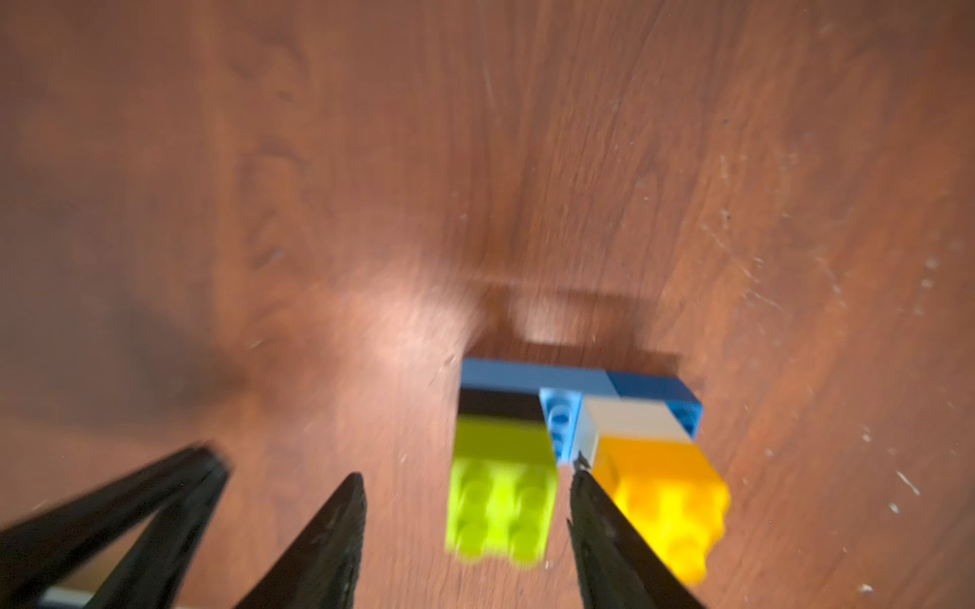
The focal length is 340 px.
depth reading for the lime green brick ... 9.4 cm
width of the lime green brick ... 2.9 cm
